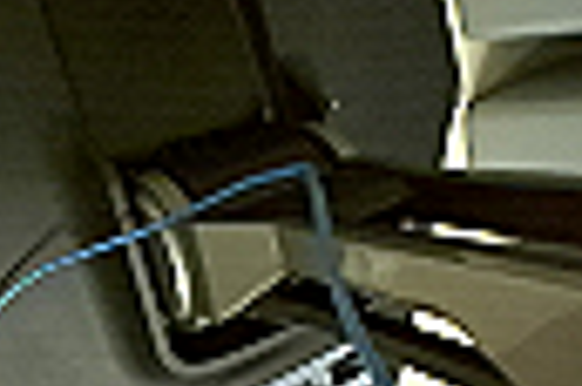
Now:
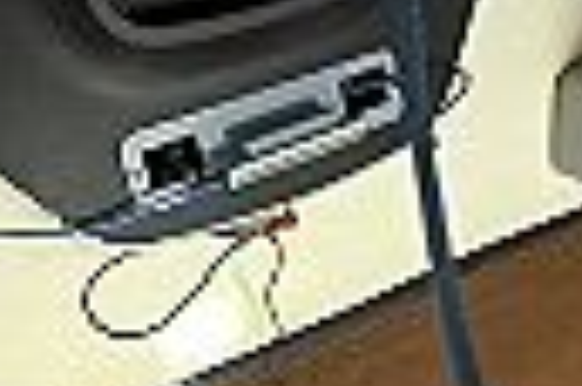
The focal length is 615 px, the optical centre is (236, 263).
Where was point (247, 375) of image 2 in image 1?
out of view
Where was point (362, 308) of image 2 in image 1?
out of view
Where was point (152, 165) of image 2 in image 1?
out of view
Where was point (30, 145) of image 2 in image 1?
out of view
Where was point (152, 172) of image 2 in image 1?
out of view
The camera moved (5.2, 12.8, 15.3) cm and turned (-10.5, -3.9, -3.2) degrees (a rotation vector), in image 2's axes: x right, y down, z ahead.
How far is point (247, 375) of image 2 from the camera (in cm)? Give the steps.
Same point in image 1: out of view, so can't triangulate
Estimated depth ≈ 96.4 cm
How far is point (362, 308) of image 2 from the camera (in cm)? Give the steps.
Same point in image 1: out of view, so can't triangulate
Estimated depth ≈ 103.4 cm
